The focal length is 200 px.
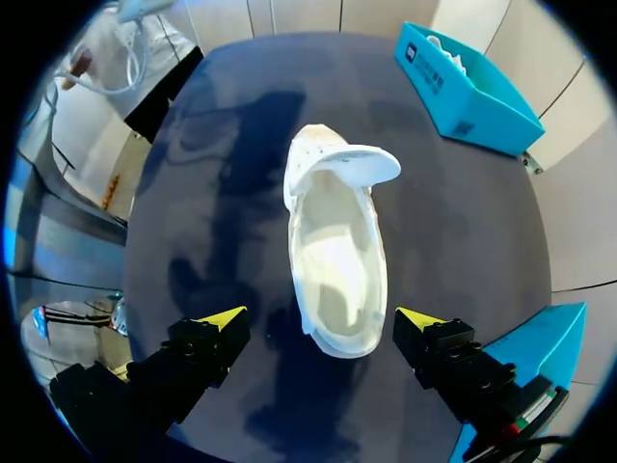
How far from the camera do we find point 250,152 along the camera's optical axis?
11.97 inches

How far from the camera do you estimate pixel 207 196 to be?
28.5 cm

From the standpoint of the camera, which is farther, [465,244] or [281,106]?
[281,106]

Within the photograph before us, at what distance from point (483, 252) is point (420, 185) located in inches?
6.44

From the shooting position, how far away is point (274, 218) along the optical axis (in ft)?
0.909

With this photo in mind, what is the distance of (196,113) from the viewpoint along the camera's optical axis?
336mm

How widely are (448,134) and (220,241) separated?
0.458 metres

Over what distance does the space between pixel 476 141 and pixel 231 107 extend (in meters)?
0.534

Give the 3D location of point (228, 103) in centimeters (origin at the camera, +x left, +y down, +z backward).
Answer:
(20.2, -29.2, -33.9)

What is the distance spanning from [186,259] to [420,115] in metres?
0.514

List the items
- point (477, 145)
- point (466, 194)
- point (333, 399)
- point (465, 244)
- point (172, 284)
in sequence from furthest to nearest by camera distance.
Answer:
point (477, 145) → point (466, 194) → point (465, 244) → point (172, 284) → point (333, 399)

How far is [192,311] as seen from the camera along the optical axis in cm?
24.2

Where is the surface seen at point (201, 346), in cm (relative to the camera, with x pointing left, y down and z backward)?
(4.8, 4.3, -6.1)

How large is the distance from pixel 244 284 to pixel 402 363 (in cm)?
24.8

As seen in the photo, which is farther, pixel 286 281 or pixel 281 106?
pixel 281 106

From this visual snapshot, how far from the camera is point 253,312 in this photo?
0.246 m

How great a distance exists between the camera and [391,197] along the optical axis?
0.943 feet

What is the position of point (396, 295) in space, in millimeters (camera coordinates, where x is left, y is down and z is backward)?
(-101, 79, -254)

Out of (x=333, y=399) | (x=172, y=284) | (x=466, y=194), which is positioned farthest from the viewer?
(x=466, y=194)

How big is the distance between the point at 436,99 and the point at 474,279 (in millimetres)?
356

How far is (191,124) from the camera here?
327 millimetres

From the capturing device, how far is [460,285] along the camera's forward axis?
256 millimetres

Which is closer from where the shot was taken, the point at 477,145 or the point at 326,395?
the point at 326,395
